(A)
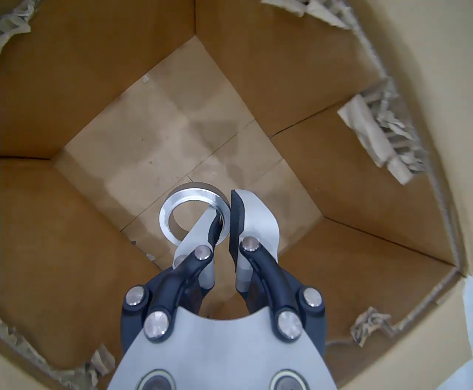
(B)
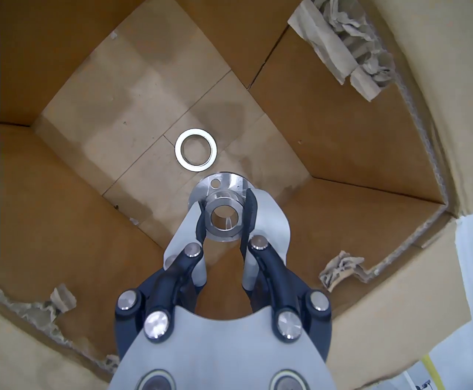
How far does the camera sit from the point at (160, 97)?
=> About 20.8 cm.
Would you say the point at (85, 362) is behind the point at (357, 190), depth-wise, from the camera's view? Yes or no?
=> No.
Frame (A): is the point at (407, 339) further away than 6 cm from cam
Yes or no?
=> Yes.
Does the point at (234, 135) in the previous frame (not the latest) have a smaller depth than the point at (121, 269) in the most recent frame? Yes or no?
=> No.
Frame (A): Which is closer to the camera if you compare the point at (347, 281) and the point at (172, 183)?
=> The point at (347, 281).
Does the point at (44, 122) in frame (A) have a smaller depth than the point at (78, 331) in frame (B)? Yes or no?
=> No.
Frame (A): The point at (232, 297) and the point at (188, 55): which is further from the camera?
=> The point at (232, 297).
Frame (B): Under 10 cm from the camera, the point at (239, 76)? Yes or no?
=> No.
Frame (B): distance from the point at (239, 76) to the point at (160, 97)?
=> About 9.7 cm.
